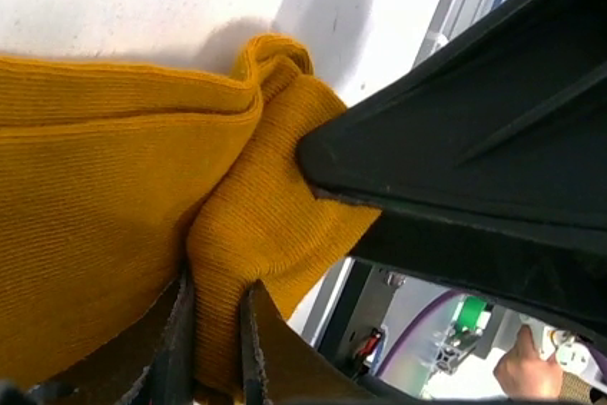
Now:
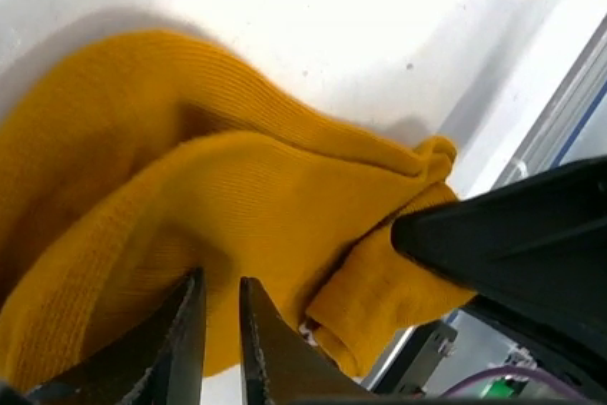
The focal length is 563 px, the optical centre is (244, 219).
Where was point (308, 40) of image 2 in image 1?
out of view
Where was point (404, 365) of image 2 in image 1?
[349, 308]
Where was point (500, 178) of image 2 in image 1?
[417, 61]
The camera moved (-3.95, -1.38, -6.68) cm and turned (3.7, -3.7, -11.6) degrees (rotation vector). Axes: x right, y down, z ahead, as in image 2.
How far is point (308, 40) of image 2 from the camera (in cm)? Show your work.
Same point in image 1: out of view, so can't triangulate
Estimated depth: about 14.1 cm
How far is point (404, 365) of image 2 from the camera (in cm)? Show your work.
Same point in image 1: (349, 308)
Lens distortion: small
Without the rotation = (349, 308) rotated by (-3.7, 3.7, 11.6) degrees = (364, 371)
Disparity in x = 364 - 404 = -40 px
Pixels from centre = 364 - 244 = 120 px
Depth = (focal length * move right - pixels from centre * move ahead) / disparity = (563 * (-3.95) - 120 * (-6.68)) / (-40) = (-2223.85 - (-801.6)) / (-40) = -1422.25 / (-40) = 35.6 cm
